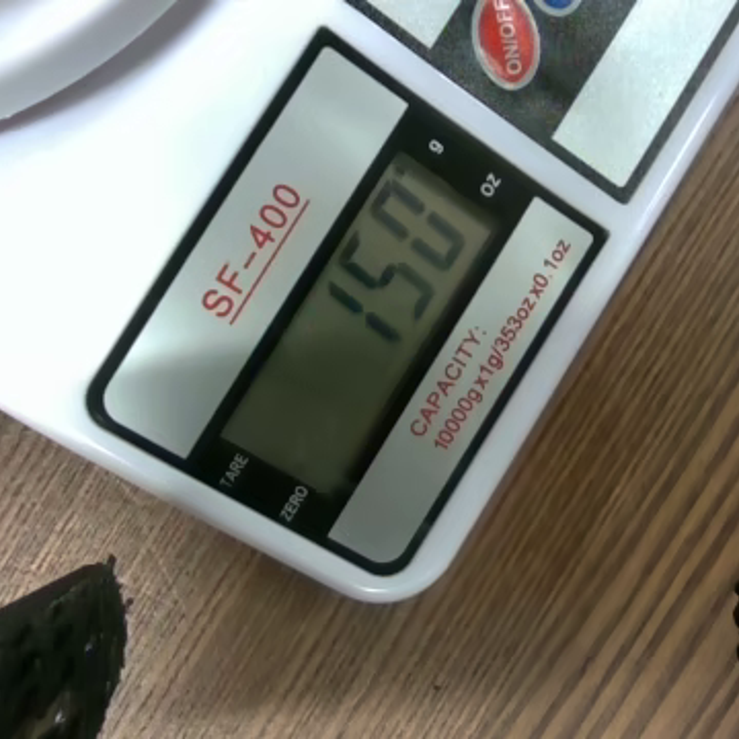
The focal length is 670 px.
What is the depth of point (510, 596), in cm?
12.7
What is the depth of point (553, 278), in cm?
10.9
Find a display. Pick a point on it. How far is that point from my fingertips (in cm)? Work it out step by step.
Where the fingertips would meet: pixel (443, 607), depth: about 9.5 cm
Display: pixel (313, 409), depth: about 10.3 cm
Forward = object depth - fingertip depth = 10.3 - 9.5 = 0.8 cm
Right of the fingertips: about -2.0 cm
Down from the fingertips: about -2.8 cm
Total distance = sqrt(forward^2 + right^2 + down^2) = sqrt(0.8^2 + (-2.0)^2 + (-2.8)^2) = 3.5 cm
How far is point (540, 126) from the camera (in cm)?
10.7
